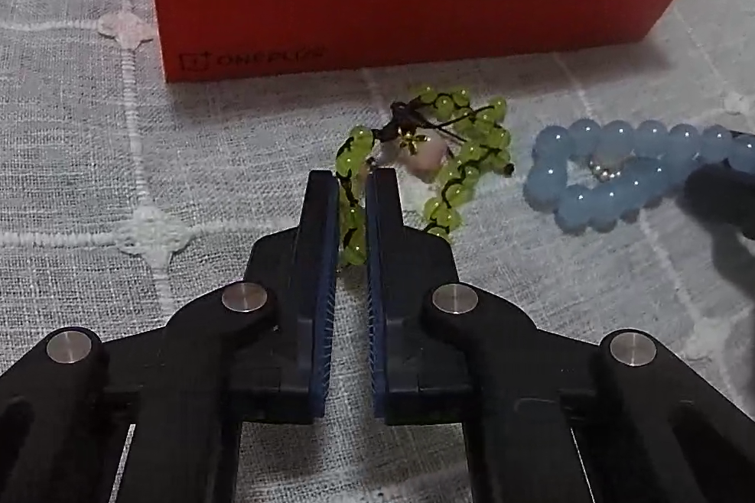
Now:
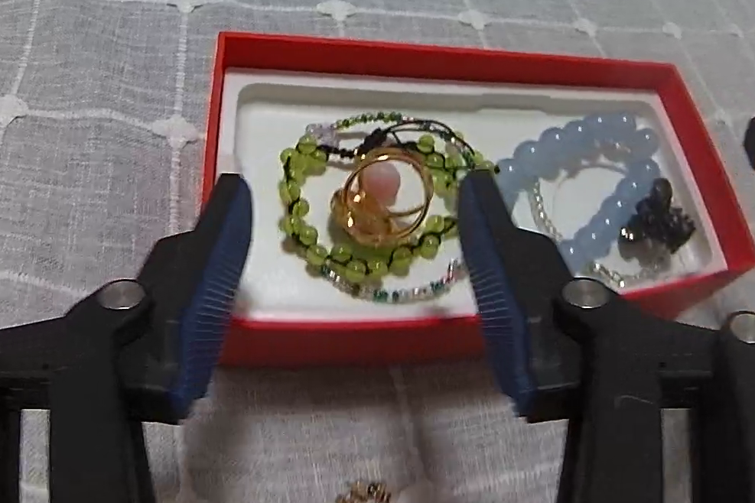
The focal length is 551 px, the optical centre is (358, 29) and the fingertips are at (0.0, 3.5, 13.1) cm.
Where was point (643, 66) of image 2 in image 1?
out of view
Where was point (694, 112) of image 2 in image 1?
out of view
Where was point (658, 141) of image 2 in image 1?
out of view
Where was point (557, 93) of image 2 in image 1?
out of view
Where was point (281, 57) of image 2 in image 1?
out of view
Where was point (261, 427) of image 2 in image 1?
[226, 133]
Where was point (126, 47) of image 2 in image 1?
out of view
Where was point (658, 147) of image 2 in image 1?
out of view
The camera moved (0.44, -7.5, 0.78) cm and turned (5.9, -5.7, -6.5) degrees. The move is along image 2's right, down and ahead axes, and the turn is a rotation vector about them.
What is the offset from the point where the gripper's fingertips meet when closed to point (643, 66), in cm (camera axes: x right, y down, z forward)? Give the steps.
In image 1: out of view, so can't triangulate
Depth by eye ≈ 18.2 cm
Right of the camera ≈ 10.4 cm
Down from the camera ≈ 1.4 cm
From the fingertips = (right, down, depth) - fingertips = (10.4, 1.4, 18.2) - (0.0, 3.5, 13.1) = (10.4, -2.1, 5.1) cm
If I closed now, would that point be between the fingertips? no
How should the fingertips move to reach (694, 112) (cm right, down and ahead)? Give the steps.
In image 1: out of view, so can't triangulate
Depth by eye ≈ 17.0 cm
Right of the camera ≈ 12.1 cm
Down from the camera ≈ 3.0 cm
From the fingertips = (right, down, depth) - fingertips = (12.1, 3.0, 17.0) - (0.0, 3.5, 13.1) = (12.1, -0.5, 3.9) cm
If I closed now, would that point be between the fingertips? no
